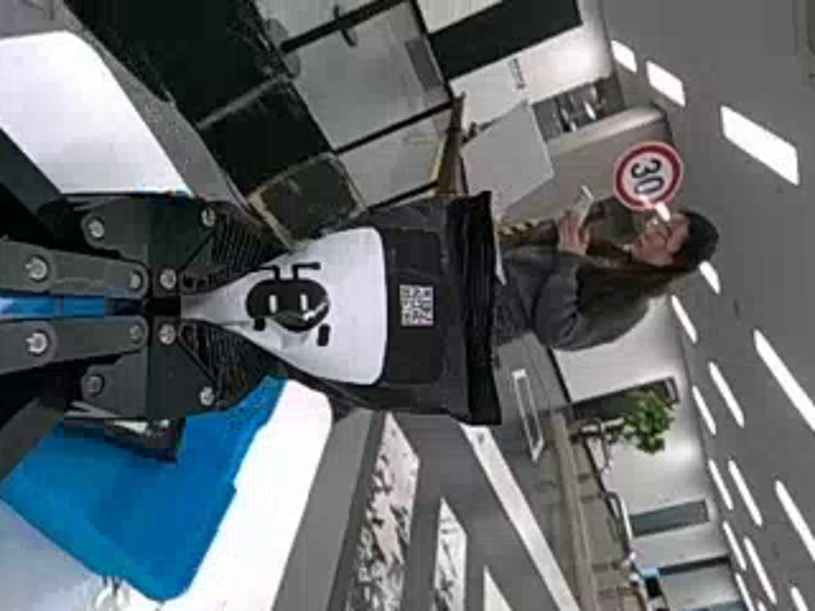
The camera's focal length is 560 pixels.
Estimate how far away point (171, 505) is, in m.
0.486
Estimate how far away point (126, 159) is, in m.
0.604
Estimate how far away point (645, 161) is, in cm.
358.8
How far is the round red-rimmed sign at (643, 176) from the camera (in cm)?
360.6
